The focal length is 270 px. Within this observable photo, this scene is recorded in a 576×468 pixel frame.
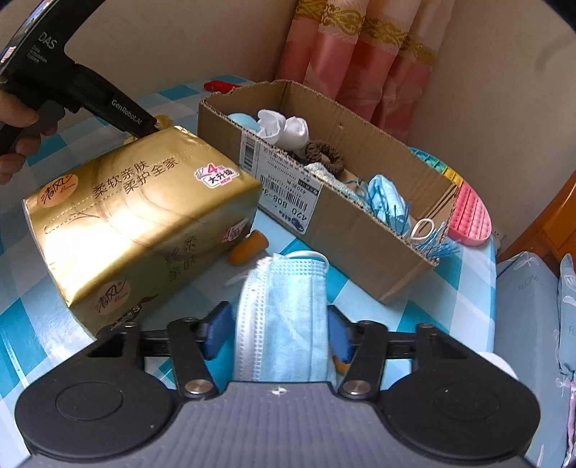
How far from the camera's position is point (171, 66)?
334 millimetres

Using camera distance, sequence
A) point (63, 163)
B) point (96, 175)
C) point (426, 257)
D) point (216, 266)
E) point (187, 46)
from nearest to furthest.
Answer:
point (96, 175) → point (426, 257) → point (216, 266) → point (63, 163) → point (187, 46)

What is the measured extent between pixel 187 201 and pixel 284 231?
10.3 cm

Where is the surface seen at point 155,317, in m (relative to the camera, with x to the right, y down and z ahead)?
(-0.079, 0.044, 0.154)

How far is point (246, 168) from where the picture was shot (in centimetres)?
21.2

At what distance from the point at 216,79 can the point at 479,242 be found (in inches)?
20.36

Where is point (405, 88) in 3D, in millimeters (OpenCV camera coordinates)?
(396, -501, 668)

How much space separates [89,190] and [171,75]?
344 mm

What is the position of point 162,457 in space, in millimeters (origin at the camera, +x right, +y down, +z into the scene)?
(-21, 38, 34)

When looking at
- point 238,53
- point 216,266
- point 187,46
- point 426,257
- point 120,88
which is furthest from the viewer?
point 238,53

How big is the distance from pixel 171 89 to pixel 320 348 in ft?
1.444

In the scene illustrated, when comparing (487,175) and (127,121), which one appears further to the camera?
(487,175)

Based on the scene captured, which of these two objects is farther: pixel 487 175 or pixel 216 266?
pixel 487 175

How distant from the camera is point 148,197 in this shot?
0.133 metres

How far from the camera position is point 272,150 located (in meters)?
0.183

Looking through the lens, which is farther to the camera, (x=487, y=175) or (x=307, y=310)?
(x=487, y=175)

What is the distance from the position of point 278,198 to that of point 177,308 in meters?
0.112

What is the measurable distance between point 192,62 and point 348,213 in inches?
15.73

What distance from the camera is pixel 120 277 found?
4.28 inches

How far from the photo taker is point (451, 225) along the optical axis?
29.6 cm

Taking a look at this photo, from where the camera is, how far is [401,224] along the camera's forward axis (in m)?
0.204

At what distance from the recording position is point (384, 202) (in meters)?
0.220

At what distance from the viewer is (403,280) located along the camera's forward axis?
174 mm
